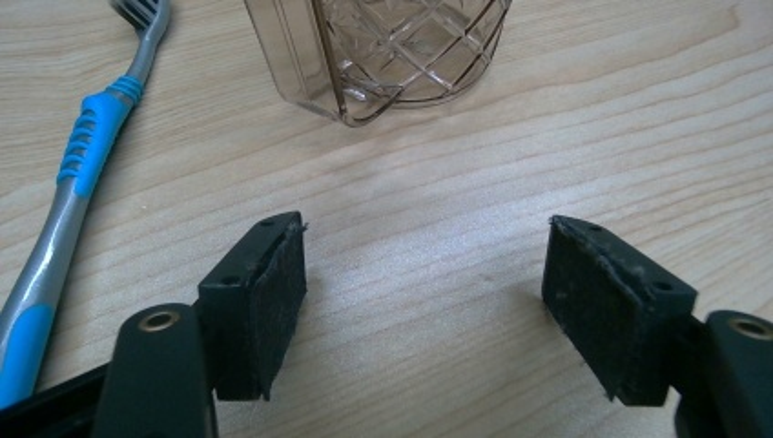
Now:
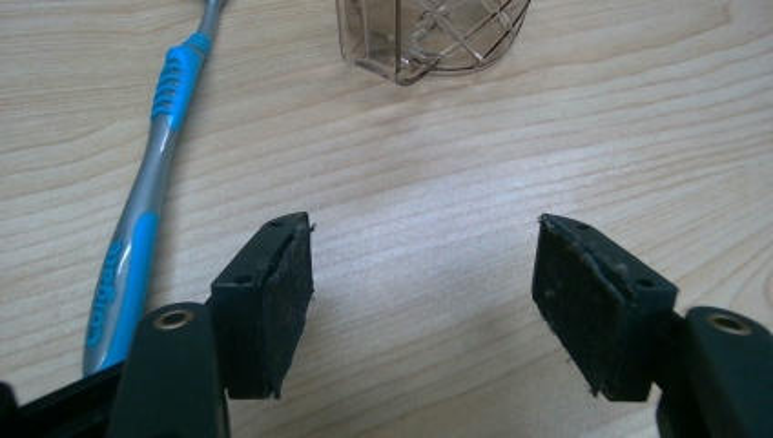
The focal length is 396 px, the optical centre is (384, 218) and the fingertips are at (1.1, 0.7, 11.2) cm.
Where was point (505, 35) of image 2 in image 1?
[477, 58]
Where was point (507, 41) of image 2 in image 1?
[481, 64]
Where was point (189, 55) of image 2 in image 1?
[110, 103]
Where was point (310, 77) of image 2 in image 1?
[255, 119]
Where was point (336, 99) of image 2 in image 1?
[283, 143]
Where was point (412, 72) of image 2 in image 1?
[370, 107]
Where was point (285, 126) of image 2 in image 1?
[222, 180]
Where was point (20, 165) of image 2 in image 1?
out of view
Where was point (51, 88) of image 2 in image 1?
out of view
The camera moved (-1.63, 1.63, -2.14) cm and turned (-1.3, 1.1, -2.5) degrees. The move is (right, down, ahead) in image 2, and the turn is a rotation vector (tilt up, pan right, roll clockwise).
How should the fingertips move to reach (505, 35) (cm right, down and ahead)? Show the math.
In image 1: (477, 58)
Lens distortion: small
With the camera's turn undone = (477, 58) rotated by (1.3, -1.1, 2.5) degrees = (477, 52)
Shift in x = 477 - 505 = -28 px
Pixels from centre = 477 - 384 = 93 px
Depth = (focal length · move right - pixels from centre · move ahead) / shift = (396 · (-1.63) - 93 · (-2.14)) / (-28) = (-645.48 - (-199.02)) / (-28) = -446.46 / (-28) = 15.9 cm
Right of the camera = (x - centre x) · depth / focal length = (505 - 384) · 15.9 / 396 = 4.9 cm
Down from the camera = (y - centre y) · depth / focal length = (35 - 218) · 15.9 / 396 = -7.3 cm
Offset = (right, down, depth) - fingertips = (4.9, -7.3, 15.9) - (1.1, 0.7, 11.2) = (3.8, -8.0, 4.7) cm
Would closing now pinch that exact spot? no
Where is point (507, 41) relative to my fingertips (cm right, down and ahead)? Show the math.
In image 1: (481, 64)
Lens distortion: small
With the camera's turn undone = (481, 64) rotated by (1.3, -1.1, 2.5) degrees = (481, 59)
Shift in x = 481 - 507 = -26 px
Pixels from centre = 481 - 384 = 97 px
Depth = (focal length · move right - pixels from centre · move ahead) / shift = (396 · (-1.63) - 97 · (-2.14)) / (-26) = (-645.48 - (-207.58)) / (-26) = -437.9 / (-26) = 16.8 cm
Right of the camera = (x - centre x) · depth / focal length = (507 - 384) · 16.8 / 396 = 5.2 cm
Down from the camera = (y - centre y) · depth / focal length = (41 - 218) · 16.8 / 396 = -7.5 cm
Offset = (right, down, depth) - fingertips = (5.2, -7.5, 16.8) - (1.1, 0.7, 11.2) = (4.1, -8.2, 5.6) cm
Would closing now pinch that exact spot? no
